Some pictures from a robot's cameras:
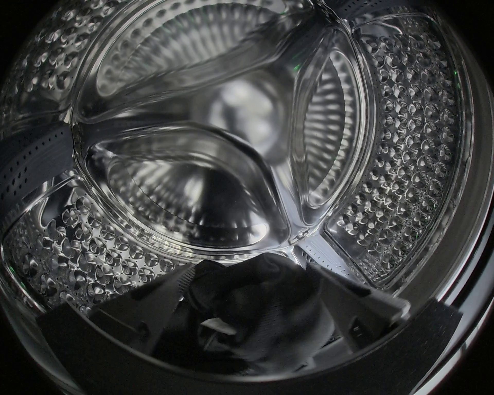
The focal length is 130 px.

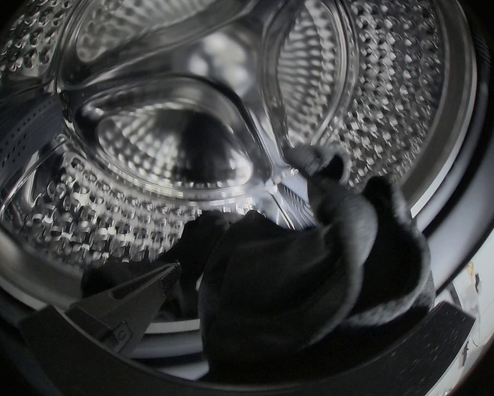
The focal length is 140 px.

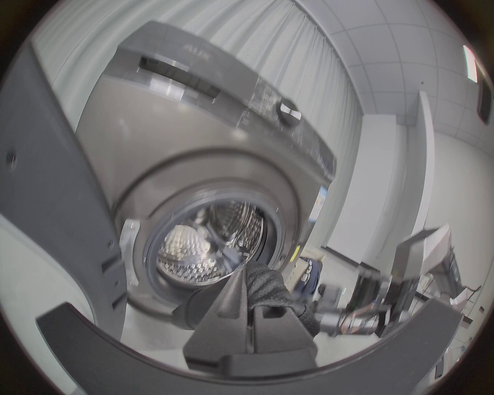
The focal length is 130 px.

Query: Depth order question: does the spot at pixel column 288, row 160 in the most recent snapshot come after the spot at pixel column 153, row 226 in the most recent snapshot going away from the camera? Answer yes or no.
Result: Yes
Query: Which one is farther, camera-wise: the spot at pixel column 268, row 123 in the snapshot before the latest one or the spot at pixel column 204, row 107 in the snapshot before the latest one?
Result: The spot at pixel column 268, row 123 in the snapshot before the latest one.
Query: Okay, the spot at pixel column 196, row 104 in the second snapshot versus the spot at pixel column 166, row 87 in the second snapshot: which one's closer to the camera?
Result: The spot at pixel column 166, row 87 in the second snapshot sits closer.
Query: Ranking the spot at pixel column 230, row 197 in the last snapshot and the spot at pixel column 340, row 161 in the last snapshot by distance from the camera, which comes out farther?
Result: The farther one is the spot at pixel column 340, row 161 in the last snapshot.
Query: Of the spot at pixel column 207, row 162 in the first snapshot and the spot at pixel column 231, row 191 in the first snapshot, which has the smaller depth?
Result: The spot at pixel column 207, row 162 in the first snapshot is closest.
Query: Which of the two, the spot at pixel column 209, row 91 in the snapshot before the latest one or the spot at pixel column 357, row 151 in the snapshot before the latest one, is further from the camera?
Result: The spot at pixel column 357, row 151 in the snapshot before the latest one is more distant.
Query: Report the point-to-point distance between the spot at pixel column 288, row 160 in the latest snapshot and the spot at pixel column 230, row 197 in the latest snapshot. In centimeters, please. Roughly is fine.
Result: Roughly 14 cm in a straight line.
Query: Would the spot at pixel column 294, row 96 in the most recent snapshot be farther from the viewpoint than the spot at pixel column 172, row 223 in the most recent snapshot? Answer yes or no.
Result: Yes
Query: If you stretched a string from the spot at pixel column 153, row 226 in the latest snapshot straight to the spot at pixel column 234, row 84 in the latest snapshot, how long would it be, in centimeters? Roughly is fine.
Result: Roughly 24 cm.
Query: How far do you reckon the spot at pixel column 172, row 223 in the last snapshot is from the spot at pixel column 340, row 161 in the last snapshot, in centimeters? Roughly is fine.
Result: I'd say 207 cm.
